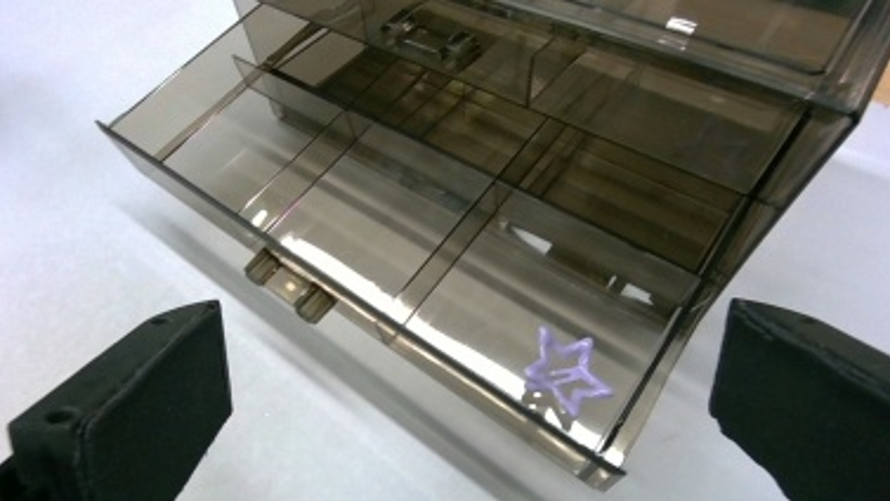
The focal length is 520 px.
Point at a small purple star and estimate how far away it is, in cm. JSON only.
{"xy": [548, 379], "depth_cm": 18.9}
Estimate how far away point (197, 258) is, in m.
0.24
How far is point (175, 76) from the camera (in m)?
0.22
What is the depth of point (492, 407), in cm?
14.1
